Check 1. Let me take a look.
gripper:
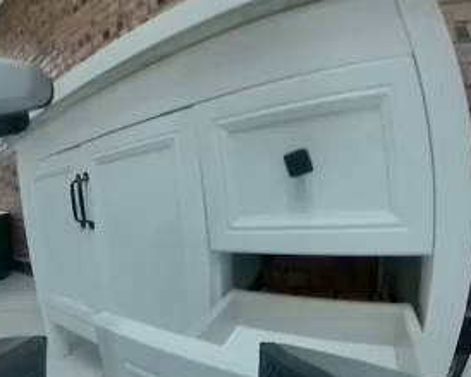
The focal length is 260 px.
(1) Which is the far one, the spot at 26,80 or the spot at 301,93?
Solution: the spot at 301,93
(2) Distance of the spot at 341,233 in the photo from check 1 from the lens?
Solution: 12.6 in
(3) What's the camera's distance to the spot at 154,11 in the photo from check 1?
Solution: 34.5 in
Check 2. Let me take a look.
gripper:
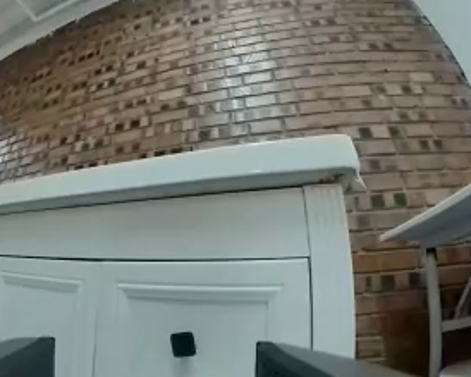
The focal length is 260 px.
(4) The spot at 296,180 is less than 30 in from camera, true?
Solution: yes
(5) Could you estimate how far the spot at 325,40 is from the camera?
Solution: 38.8 in
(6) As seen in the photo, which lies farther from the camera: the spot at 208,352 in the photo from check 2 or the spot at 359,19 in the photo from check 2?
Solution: the spot at 359,19 in the photo from check 2
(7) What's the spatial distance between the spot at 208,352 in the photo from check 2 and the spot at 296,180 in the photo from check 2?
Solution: 9.2 in
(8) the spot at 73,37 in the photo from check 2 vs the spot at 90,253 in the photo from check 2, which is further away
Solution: the spot at 73,37 in the photo from check 2
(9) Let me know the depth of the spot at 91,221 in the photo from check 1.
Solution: 18.8 in
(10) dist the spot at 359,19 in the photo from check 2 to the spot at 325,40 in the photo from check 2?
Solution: 8.4 in
